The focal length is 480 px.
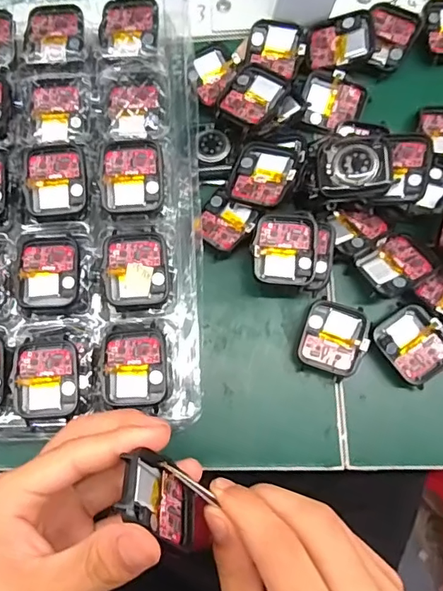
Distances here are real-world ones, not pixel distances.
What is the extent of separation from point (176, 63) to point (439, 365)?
9.64 inches

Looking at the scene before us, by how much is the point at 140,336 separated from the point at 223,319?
2.75 inches

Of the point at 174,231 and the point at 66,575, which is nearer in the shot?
the point at 66,575

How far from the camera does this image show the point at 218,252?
0.321m

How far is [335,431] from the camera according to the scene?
312mm

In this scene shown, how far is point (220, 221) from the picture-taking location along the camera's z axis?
325mm

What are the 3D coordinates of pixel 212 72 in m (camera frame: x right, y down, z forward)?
(-0.010, -0.155, 0.349)

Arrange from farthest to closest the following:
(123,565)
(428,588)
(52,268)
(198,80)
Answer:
(428,588) → (198,80) → (52,268) → (123,565)

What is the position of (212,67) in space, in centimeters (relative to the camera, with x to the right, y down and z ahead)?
(-1.0, -15.9, 35.0)

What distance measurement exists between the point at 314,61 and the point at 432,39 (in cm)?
7.8

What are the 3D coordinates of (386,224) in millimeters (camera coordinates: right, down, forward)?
(100, -44, 331)

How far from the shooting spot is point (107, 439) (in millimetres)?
210

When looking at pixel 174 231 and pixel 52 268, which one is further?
pixel 174 231

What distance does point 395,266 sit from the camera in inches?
12.95

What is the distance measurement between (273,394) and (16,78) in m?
0.263

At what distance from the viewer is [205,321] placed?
0.317 metres

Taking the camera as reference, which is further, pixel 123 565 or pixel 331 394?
pixel 331 394

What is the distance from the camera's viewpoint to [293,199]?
332mm

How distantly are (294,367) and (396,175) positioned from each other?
13.2cm

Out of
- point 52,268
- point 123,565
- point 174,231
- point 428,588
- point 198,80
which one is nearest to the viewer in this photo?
point 123,565

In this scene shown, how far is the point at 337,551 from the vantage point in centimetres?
21.0

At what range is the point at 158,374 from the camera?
25.9 centimetres

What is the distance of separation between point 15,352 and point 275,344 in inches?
6.44
